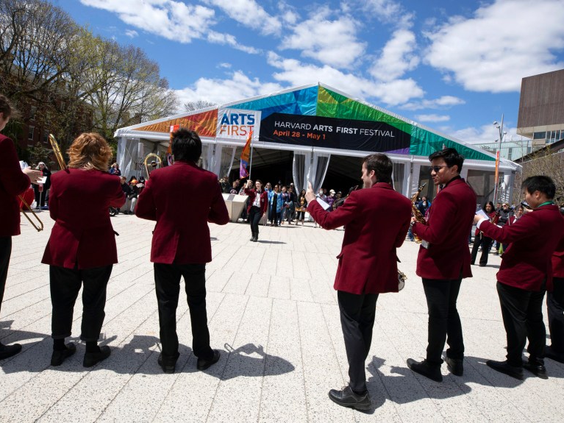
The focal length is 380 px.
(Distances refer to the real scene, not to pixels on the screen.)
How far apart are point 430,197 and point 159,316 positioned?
777 inches

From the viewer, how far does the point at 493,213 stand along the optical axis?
9486mm

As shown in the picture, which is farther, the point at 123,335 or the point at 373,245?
the point at 123,335

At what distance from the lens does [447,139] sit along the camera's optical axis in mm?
18085

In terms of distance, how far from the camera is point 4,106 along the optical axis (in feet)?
9.05

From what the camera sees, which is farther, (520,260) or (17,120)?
(17,120)

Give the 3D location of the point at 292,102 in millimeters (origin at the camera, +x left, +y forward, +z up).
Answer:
(-470, 18198, 5147)

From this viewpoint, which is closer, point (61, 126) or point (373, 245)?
point (373, 245)

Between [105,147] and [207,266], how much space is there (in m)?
3.95

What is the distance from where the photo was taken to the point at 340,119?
18.3m

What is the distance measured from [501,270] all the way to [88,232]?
11.2 feet

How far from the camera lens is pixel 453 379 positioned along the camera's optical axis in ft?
10.6

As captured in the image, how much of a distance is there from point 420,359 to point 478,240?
297 inches

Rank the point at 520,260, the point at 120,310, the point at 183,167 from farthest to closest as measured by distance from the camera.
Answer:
the point at 120,310, the point at 520,260, the point at 183,167

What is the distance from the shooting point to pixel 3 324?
3.39 meters

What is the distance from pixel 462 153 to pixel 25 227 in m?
17.3

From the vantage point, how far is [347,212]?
8.50ft

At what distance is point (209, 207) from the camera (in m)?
2.95

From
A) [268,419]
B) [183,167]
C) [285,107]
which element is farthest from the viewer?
[285,107]

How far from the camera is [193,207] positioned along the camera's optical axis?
9.22ft

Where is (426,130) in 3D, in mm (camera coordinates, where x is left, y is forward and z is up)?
(-6709, 18193, 3781)

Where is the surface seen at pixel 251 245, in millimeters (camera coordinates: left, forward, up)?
(803, 9869, -868)

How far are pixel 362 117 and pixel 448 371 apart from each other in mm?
16291
